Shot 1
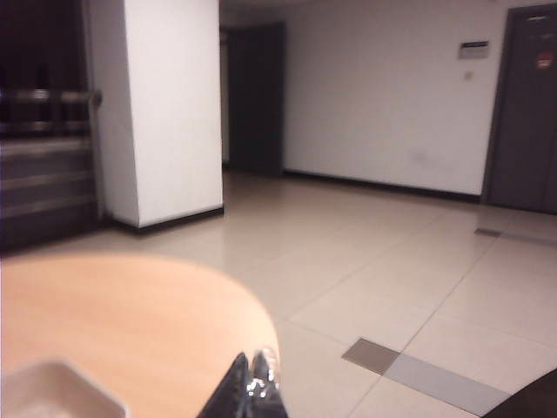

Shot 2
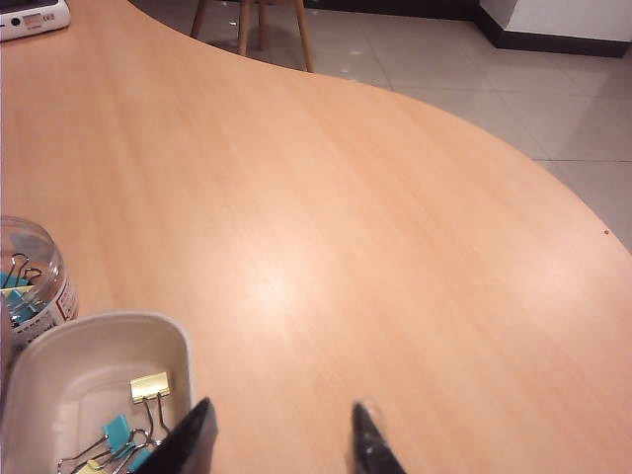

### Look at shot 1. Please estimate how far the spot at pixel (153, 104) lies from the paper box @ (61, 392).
314 cm

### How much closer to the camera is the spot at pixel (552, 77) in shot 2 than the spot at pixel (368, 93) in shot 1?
220 cm

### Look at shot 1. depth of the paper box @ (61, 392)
48 cm

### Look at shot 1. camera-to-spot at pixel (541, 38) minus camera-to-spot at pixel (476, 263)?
114 cm

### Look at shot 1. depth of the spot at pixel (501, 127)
421 cm

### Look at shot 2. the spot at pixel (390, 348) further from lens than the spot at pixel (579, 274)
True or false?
false

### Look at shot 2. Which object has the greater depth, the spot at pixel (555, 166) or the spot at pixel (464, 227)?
the spot at pixel (555, 166)

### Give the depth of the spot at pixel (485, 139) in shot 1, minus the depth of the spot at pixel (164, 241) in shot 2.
383 cm

